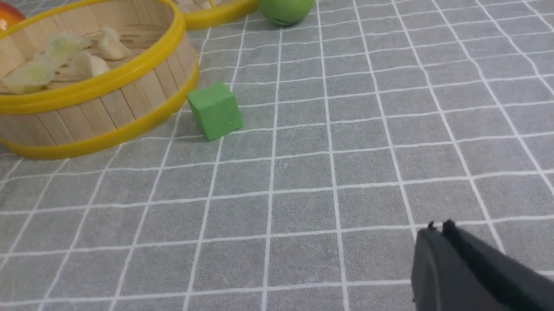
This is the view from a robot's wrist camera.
Edge to edge, the green cube at (215,110) spans 4 centimetres.
In this image, the depth of the green cube at (215,110) is roughly 34 centimetres.
The photo places the woven lid at (216,17) at a depth of 54 centimetres.
